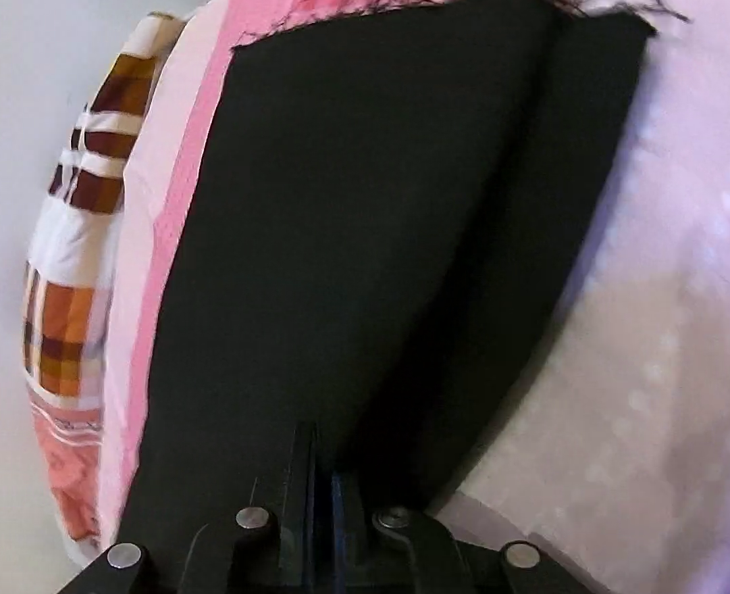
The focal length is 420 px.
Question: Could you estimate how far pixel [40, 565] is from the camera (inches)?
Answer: approx. 27.3in

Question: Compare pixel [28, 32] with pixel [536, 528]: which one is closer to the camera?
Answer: pixel [536, 528]

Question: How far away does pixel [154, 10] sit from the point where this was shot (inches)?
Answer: approx. 18.7in

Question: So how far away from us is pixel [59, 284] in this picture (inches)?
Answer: approx. 17.9in

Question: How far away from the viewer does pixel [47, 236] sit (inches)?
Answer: approx. 18.3in

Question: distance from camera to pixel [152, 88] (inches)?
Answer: approx. 17.1in

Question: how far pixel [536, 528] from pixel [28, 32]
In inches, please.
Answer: approx. 29.8in

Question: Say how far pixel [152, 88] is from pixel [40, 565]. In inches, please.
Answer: approx. 47.1in

